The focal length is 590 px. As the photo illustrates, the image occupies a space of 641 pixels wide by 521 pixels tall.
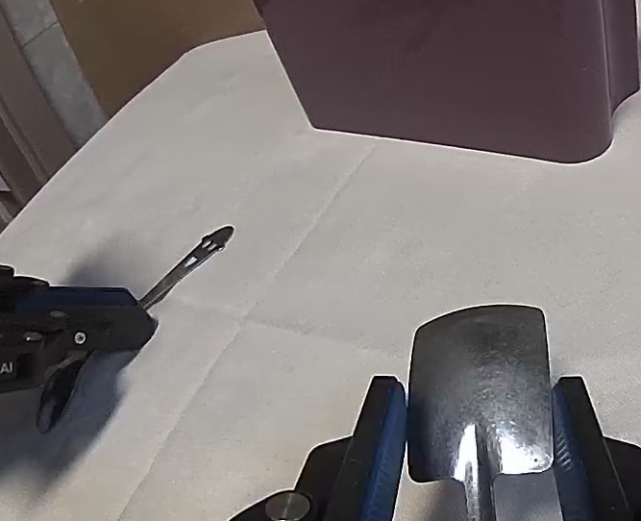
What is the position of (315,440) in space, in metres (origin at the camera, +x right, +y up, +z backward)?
(-0.003, -0.058, -0.186)

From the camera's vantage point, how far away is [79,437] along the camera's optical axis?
0.762ft

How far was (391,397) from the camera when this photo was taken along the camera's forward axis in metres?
0.115

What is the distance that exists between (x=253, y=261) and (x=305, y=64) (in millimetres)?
109

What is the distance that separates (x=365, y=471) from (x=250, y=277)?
0.582 ft

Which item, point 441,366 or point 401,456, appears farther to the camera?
point 441,366

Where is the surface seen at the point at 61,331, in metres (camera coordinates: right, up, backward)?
(-0.103, -0.027, -0.215)

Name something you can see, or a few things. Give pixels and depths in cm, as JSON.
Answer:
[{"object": "small metal spatula", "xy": [479, 406], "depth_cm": 12.5}]

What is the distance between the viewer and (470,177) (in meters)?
0.251

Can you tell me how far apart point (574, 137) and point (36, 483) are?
0.272 m

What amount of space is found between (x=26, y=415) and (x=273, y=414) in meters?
0.143

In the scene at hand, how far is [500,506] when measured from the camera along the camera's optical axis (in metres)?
0.146

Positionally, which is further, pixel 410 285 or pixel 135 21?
pixel 135 21

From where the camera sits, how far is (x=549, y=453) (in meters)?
0.112

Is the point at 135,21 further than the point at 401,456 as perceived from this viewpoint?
Yes

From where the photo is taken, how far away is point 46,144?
68.3 centimetres

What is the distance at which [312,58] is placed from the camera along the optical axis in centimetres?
29.1

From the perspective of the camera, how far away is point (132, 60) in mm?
640
